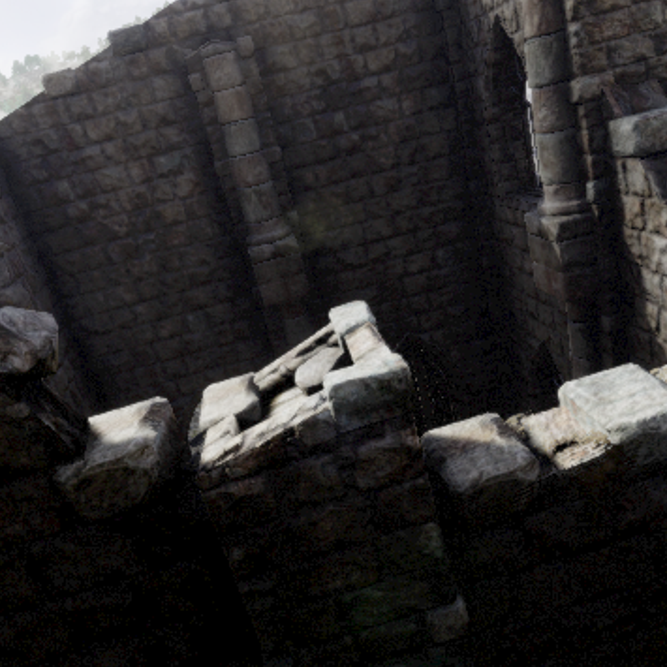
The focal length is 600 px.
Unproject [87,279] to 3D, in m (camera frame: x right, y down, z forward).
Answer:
(-5.18, -1.15, 12.56)

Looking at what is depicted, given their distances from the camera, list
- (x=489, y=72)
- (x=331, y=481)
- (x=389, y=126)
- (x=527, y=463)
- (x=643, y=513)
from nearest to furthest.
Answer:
(x=331, y=481) < (x=527, y=463) < (x=643, y=513) < (x=489, y=72) < (x=389, y=126)

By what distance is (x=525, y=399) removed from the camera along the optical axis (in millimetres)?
13837

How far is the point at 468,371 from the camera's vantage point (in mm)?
14424

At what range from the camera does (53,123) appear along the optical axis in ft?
37.6

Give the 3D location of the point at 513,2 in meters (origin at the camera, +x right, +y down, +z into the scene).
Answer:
(2.78, -5.11, 9.15)

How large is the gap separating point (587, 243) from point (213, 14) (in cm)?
806

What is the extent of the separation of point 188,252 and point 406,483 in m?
10.0

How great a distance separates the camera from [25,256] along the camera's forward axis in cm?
1150

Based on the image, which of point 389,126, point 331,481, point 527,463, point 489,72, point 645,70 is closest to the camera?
point 331,481

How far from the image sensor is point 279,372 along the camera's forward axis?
447cm

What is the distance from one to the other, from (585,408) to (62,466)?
11.8 feet

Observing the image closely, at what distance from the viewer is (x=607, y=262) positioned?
27.7 feet

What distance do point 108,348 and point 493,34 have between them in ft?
32.4

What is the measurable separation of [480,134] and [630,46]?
4541 millimetres

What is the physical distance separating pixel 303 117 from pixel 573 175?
5.90m

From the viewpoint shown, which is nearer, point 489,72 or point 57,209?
point 489,72

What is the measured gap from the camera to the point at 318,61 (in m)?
11.7

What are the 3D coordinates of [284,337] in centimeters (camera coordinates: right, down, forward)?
(-108, 8, 1324)

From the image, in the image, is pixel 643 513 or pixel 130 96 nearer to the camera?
pixel 643 513

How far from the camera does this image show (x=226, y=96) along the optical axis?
36.7 feet

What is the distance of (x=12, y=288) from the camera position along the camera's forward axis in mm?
10588

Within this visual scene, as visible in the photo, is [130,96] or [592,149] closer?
[592,149]
